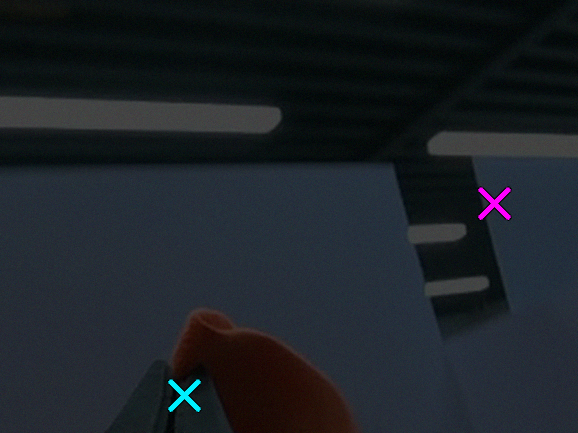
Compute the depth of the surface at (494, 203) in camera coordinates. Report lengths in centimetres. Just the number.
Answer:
117.8
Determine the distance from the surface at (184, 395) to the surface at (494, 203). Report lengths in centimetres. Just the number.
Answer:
109.5
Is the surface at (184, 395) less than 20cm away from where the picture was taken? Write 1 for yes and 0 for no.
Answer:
1
